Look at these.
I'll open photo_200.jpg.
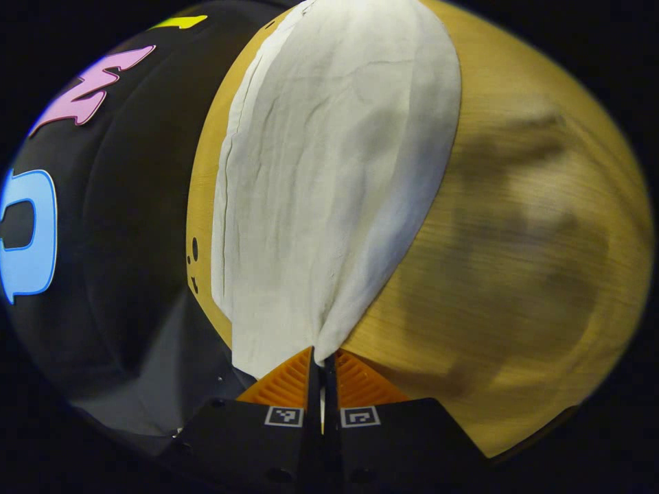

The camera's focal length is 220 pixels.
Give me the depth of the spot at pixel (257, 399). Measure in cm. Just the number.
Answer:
7.2
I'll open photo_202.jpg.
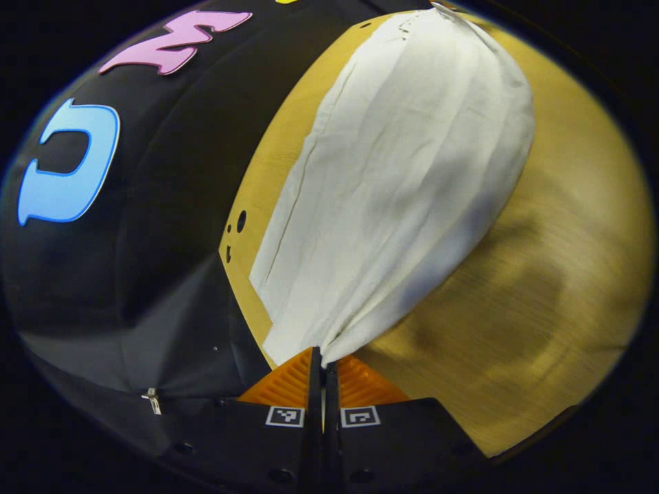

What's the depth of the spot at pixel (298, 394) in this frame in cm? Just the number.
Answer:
8.2
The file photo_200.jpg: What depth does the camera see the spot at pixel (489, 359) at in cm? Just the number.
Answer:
6.9
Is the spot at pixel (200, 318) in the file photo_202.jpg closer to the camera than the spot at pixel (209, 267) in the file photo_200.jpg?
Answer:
no
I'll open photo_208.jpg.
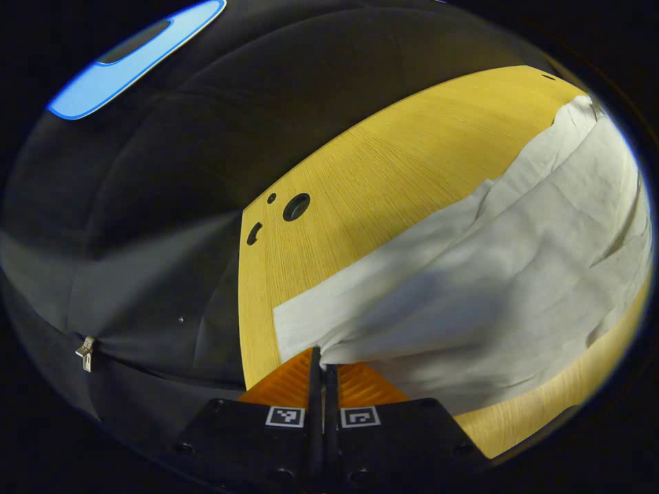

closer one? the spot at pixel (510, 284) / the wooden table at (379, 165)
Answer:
spot at pixel (510, 284)
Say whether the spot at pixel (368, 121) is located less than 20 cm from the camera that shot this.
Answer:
no
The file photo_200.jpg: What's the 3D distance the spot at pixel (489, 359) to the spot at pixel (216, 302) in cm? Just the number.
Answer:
35.0
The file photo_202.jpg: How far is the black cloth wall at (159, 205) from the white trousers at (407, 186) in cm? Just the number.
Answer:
53.2
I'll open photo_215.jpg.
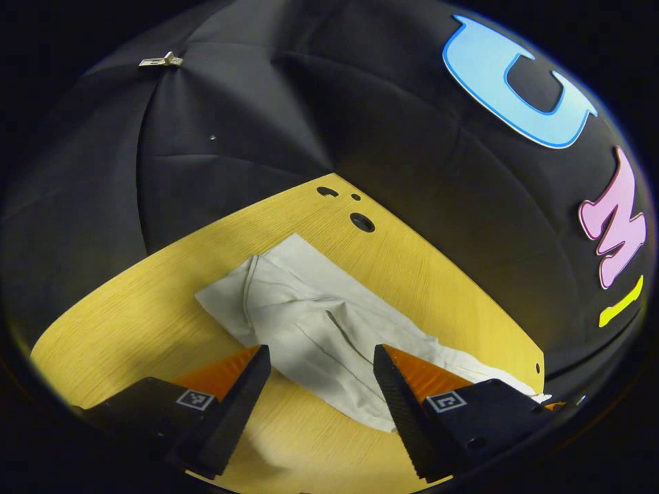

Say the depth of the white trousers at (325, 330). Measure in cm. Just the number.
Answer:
20.4
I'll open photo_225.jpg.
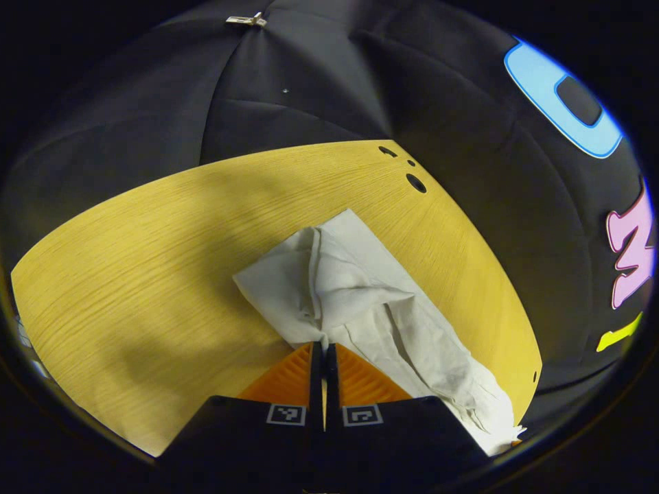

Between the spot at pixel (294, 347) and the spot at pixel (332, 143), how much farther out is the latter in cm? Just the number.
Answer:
20.3
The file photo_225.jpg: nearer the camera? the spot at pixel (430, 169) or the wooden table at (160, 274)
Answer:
wooden table at (160, 274)
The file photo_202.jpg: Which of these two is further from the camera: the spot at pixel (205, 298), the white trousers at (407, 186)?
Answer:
spot at pixel (205, 298)
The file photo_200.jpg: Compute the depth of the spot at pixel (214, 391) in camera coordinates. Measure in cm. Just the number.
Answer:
41.4
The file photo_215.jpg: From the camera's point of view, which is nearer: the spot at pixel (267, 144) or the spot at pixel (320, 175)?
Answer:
spot at pixel (267, 144)
